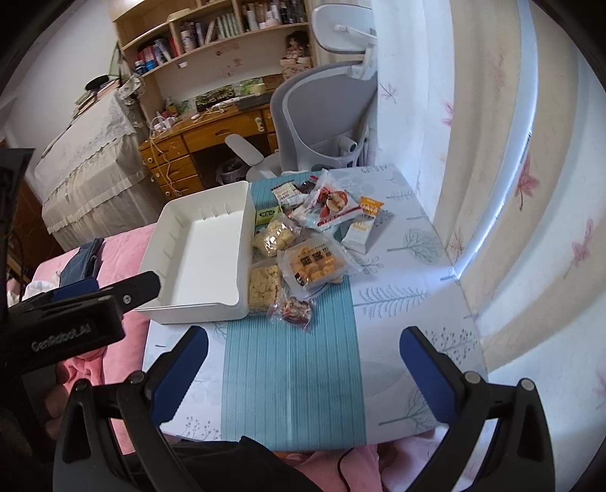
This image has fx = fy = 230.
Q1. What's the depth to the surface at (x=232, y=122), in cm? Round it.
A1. 106 centimeters

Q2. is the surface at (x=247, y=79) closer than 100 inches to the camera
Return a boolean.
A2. true

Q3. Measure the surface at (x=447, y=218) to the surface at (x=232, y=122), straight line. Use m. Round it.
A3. 1.16 meters

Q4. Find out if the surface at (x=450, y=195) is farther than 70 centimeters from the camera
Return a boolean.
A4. false

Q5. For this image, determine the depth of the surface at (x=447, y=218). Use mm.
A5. 398 millimeters

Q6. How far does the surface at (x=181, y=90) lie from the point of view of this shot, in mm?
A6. 1195 millimeters

